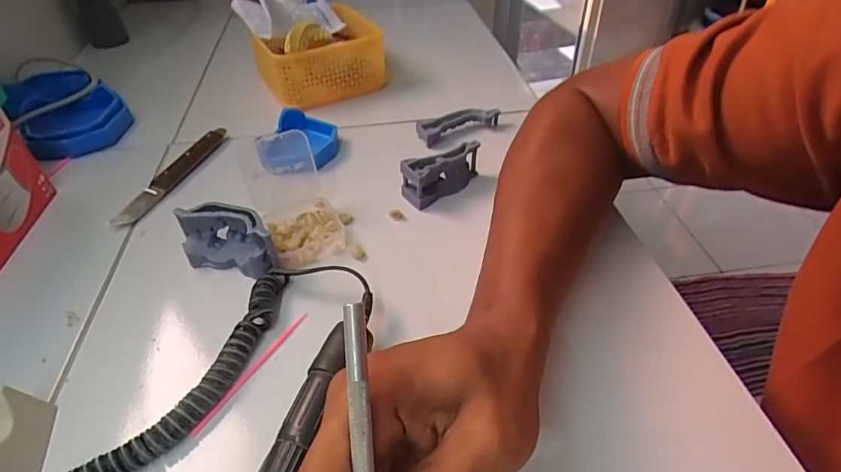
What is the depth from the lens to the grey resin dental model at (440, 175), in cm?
41.7
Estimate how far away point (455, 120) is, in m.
0.484
